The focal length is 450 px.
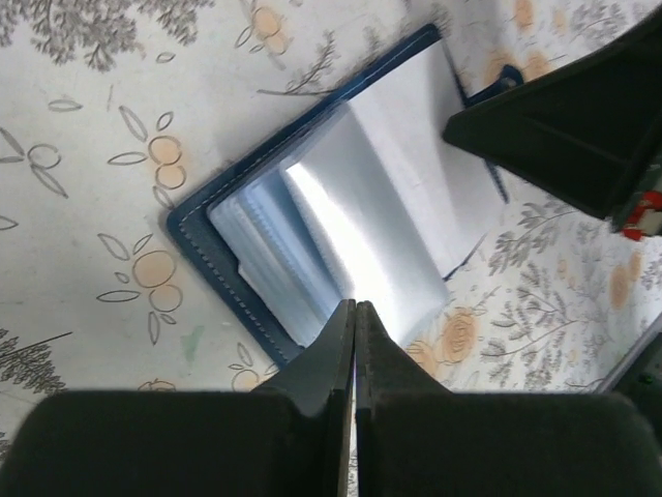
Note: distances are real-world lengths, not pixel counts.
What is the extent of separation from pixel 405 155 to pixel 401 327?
0.246 feet

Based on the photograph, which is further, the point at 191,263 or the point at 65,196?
the point at 191,263

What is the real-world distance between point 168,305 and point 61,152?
0.05m

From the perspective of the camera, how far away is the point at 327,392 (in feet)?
0.25

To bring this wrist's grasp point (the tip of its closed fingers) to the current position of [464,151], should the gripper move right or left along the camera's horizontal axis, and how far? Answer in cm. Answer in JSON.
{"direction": "right", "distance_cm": 5.9}

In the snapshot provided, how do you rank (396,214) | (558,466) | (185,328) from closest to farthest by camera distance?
1. (558,466)
2. (185,328)
3. (396,214)

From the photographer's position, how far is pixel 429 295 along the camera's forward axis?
0.615 ft

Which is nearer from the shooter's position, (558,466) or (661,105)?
(558,466)

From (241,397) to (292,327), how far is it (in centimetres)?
13.4

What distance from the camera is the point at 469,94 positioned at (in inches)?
9.07

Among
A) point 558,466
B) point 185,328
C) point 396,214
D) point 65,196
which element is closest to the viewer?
point 558,466

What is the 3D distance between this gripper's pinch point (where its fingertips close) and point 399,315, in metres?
0.03

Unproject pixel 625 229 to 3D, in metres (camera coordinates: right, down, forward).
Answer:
(0.110, -0.007, 0.158)

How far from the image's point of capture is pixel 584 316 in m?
0.32

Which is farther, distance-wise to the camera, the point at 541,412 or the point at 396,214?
the point at 396,214

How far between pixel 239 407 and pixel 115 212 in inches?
4.62

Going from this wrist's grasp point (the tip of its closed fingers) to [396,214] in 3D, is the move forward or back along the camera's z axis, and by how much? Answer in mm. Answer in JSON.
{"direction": "forward", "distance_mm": 30}

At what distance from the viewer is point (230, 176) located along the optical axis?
14.9 centimetres

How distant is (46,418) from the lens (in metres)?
0.03

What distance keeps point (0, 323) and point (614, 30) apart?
43.3 cm

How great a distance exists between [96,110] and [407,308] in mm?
126

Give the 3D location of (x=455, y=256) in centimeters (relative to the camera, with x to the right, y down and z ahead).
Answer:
(6.2, 0.4, 21.6)

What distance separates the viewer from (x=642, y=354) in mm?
390

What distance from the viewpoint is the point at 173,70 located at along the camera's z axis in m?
0.14

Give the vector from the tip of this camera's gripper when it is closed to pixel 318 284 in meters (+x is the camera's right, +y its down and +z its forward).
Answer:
(-0.013, -0.008, 0.012)

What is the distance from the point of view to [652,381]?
361 mm

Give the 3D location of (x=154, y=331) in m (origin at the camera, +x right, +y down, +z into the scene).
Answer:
(-0.054, 0.026, 0.141)
